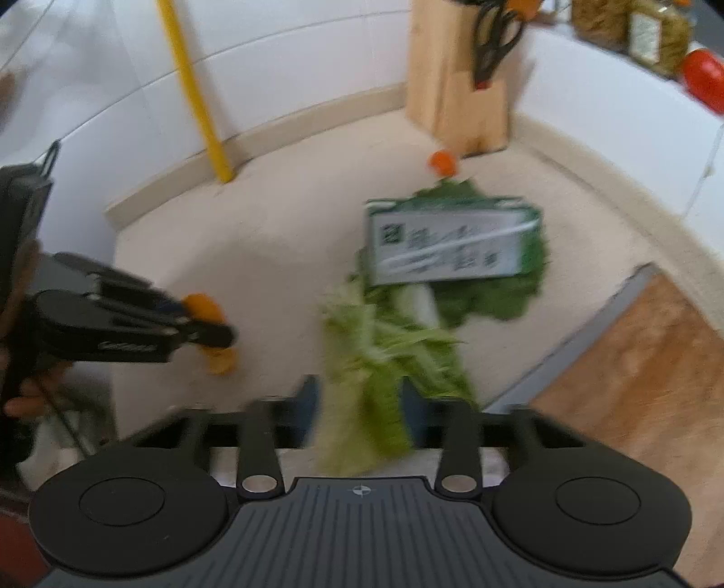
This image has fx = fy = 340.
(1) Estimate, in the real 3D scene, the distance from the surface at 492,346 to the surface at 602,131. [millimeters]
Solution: roughly 303 mm
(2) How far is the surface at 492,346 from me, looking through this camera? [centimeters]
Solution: roughly 23.4 cm
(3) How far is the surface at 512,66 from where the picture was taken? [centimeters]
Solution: roughly 33.9 cm
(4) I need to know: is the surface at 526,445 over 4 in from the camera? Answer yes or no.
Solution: no
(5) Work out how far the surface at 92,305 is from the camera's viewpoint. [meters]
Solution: roughly 0.143 m
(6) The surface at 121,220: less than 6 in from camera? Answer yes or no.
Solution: no
